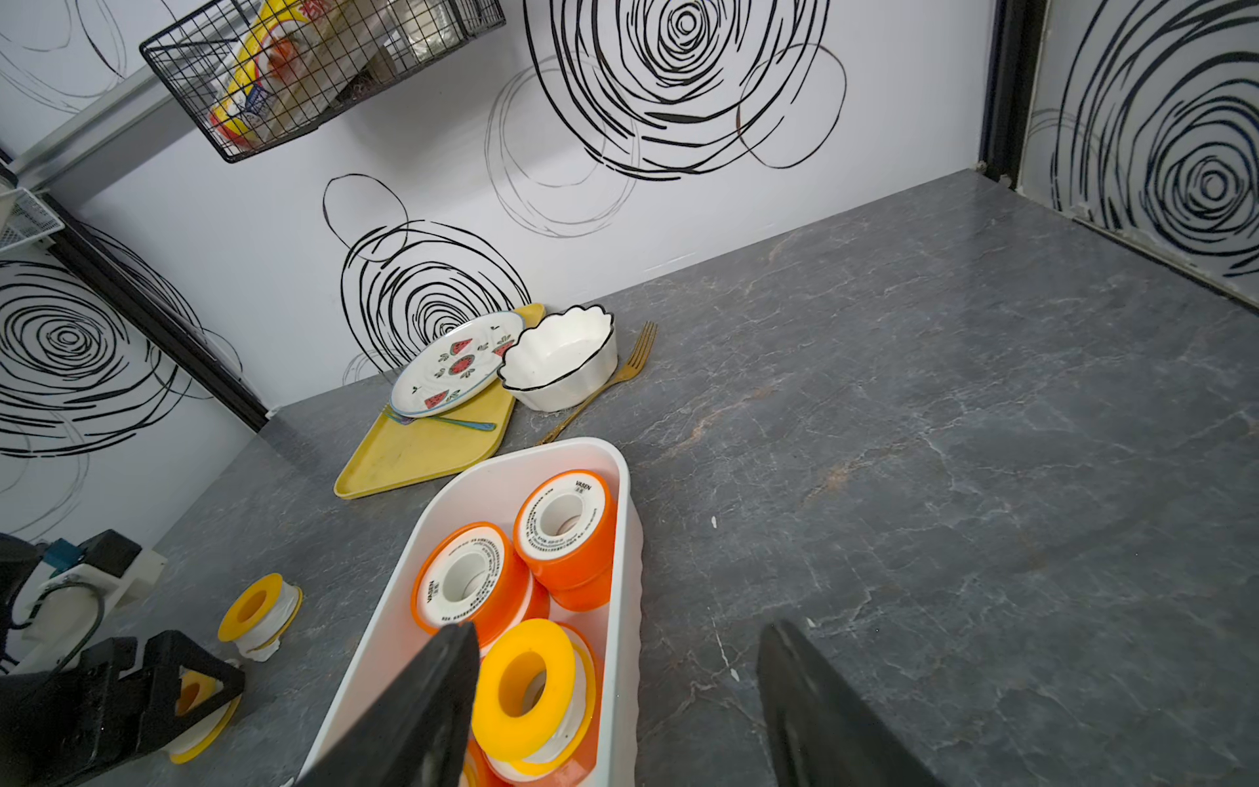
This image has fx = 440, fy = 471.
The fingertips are 168 mm off the table.
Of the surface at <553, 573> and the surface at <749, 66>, the surface at <749, 66> is higher.
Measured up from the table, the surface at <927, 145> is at 28 mm.
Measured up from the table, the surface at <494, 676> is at 52 mm.
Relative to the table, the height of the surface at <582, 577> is 34 mm.
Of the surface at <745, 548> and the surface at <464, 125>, the surface at <745, 548> is lower.
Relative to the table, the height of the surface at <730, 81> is 168 mm.
